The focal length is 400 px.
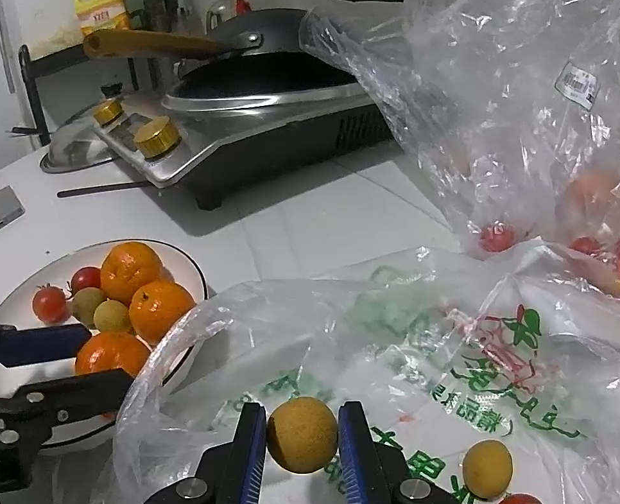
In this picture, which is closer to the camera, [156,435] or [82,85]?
[156,435]

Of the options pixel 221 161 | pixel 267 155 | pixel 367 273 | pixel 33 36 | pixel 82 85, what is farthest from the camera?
pixel 82 85

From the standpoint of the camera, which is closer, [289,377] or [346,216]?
[289,377]

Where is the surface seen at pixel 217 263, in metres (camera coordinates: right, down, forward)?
(-0.073, 0.008, 0.305)

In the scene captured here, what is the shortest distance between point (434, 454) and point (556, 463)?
0.226ft

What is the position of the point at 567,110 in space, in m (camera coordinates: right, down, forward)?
(0.193, -0.115, 0.241)

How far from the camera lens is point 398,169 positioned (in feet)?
1.421

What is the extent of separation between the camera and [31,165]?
62.4 centimetres

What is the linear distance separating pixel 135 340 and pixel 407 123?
12.35 inches

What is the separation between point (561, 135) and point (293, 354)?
0.249 m

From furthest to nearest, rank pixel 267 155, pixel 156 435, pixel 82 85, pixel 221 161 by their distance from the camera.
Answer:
pixel 82 85 > pixel 267 155 > pixel 221 161 > pixel 156 435

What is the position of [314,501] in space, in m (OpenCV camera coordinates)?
(0.003, 0.112, 0.153)

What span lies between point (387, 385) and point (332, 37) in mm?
386

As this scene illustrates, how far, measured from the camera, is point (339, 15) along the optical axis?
1.400ft

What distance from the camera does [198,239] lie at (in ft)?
1.099

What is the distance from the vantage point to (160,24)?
957 mm

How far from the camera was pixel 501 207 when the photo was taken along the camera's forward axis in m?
0.274

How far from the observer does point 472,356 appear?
20.0 cm

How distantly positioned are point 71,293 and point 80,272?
2.4 centimetres

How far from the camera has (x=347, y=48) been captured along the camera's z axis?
40.5cm

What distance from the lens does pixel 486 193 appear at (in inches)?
11.21

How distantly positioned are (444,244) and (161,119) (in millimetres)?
267

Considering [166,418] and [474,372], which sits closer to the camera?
[166,418]
